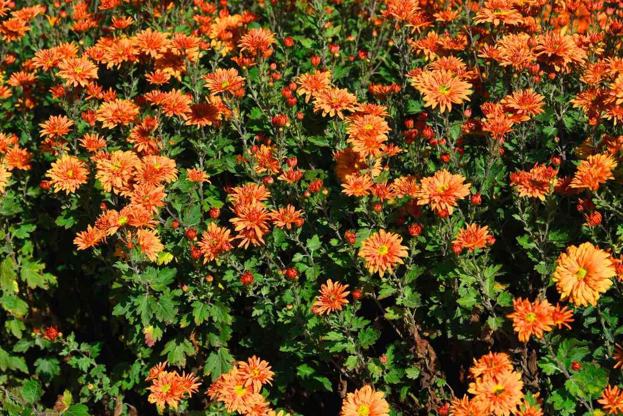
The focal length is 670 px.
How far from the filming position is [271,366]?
3.46m

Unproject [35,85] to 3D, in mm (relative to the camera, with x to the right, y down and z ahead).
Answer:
(-1726, -765, 4183)

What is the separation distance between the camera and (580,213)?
3300 millimetres

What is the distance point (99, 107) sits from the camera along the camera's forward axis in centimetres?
389

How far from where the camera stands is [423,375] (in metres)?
3.16

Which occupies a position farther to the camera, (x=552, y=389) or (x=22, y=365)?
(x=22, y=365)

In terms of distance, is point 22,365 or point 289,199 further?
point 22,365

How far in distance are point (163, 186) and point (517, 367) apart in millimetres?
1873

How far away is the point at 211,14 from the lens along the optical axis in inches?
177

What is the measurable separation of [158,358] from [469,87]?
2.19 m

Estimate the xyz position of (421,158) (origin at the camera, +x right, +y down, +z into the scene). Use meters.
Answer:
(0.55, -0.25, 3.37)

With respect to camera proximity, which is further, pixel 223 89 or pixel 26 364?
pixel 26 364

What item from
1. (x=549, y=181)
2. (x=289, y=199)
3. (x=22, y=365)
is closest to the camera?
(x=549, y=181)

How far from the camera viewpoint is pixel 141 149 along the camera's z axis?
139 inches

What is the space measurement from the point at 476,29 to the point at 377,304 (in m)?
1.68

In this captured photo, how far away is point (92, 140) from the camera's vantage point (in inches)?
140

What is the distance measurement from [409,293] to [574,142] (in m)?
1.23

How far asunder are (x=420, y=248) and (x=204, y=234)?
106 cm

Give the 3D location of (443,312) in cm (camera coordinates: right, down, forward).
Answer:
(61, 48, 312)

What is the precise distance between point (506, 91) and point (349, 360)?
1652mm

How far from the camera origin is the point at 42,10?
4.49 meters

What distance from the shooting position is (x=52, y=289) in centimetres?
426

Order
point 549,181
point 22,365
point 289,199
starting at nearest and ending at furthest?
1. point 549,181
2. point 289,199
3. point 22,365
